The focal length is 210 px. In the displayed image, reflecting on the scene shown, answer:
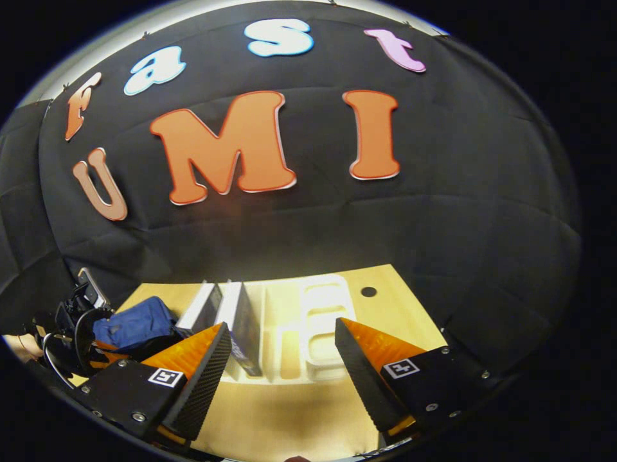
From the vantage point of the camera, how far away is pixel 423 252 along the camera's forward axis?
2.599 feet

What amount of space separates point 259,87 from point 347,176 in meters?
0.383

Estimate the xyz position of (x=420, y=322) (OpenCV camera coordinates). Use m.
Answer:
(0.361, 0.308, 0.509)

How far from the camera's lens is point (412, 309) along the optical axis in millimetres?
568

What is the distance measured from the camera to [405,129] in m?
0.538

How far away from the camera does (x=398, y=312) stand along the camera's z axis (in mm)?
569

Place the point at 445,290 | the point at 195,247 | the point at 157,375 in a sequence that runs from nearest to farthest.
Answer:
the point at 157,375 → the point at 195,247 → the point at 445,290

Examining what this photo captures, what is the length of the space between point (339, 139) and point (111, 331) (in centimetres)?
96.8

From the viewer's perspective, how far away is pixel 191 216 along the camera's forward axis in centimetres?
56.2

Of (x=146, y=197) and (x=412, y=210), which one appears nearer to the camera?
(x=146, y=197)

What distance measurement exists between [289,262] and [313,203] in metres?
0.251

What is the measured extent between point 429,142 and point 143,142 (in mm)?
920

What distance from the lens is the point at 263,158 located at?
1.694 ft

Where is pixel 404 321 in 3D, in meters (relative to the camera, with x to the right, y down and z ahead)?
(0.309, 0.304, 0.529)

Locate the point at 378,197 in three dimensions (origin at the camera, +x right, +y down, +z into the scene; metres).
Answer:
(0.232, -0.123, 0.638)

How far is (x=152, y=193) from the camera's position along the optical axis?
0.493 metres

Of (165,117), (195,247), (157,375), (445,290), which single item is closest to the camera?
(157,375)

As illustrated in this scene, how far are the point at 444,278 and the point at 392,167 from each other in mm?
673

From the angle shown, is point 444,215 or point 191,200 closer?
point 191,200

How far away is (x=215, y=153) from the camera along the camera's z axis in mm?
480

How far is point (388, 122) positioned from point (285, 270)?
26.27 inches

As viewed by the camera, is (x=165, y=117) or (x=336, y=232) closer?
(x=165, y=117)

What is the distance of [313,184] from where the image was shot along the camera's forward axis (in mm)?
583
